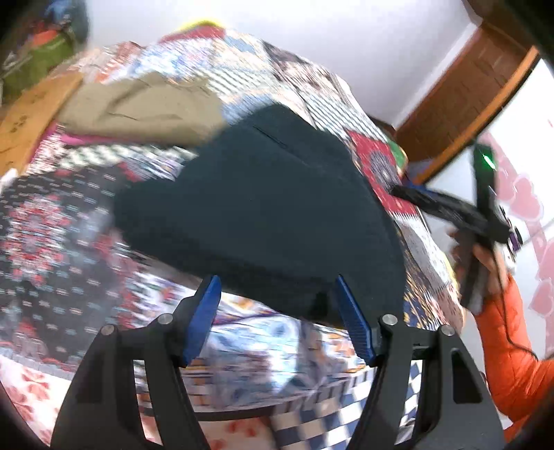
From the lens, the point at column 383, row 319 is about 73 millimetres away.
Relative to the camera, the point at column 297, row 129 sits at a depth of 258 millimetres.
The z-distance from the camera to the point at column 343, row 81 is 583 millimetres.
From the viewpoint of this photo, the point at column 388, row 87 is 1564 millimetres away.
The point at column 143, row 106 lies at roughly 242 millimetres from the camera.
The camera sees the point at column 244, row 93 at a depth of 393 millimetres.
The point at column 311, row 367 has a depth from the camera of 122 millimetres.
